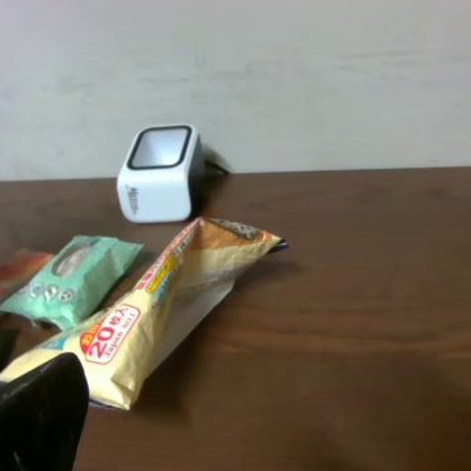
**Question:** Is the yellow snack bag at column 128, row 338 positioned less than 30 centimeters from the arm's fingertips? (yes/no)
**Answer:** Yes.

**Question:** The teal packet at column 64, row 292 is how far from the camera in centimeters?
**Answer:** Approx. 36.0 centimeters.

**Question:** What left-right shift would put the TCP in line with the teal packet at column 64, row 292 in centimeters?
**Answer:** 19.7 centimeters to the left.

